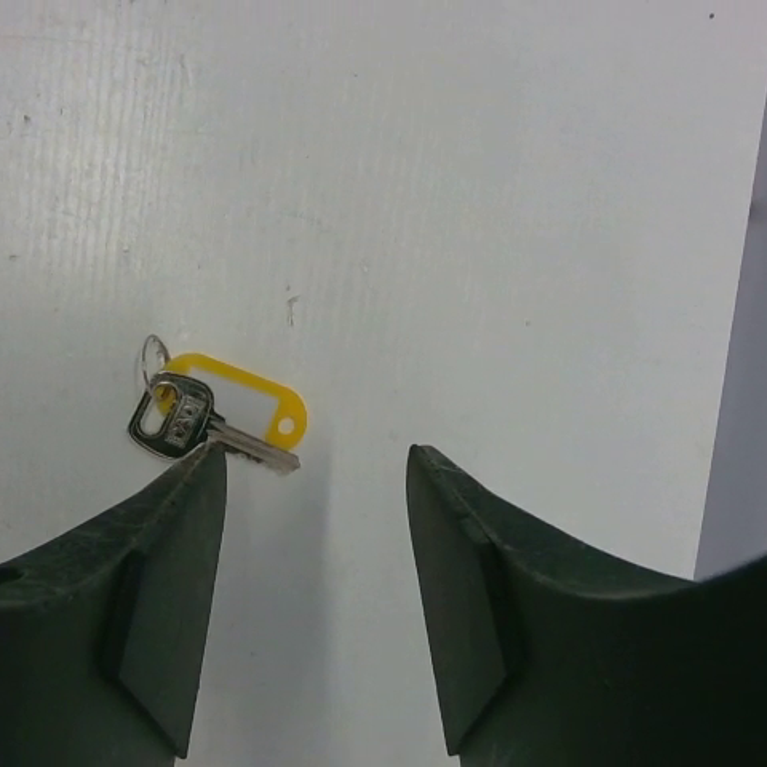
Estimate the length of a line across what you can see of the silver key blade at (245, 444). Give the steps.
True size ≈ 3.1 cm
Opposite edges: (208, 426), (296, 468)
Size in pixels = sqrt((296 - 208)^2 + (468 - 426)^2) = 98 px
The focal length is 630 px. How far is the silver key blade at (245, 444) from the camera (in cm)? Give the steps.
Depth = focal length * true size / size in pixels = 630 * 3.1 / 98 = 19.9 cm
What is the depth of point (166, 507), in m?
0.10
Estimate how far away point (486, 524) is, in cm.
9.4
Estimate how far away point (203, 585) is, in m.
0.12
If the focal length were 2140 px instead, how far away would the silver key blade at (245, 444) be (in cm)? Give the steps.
Depth = focal length * true size / size in pixels = 2140 * 3.1 / 98 = 67.7 cm
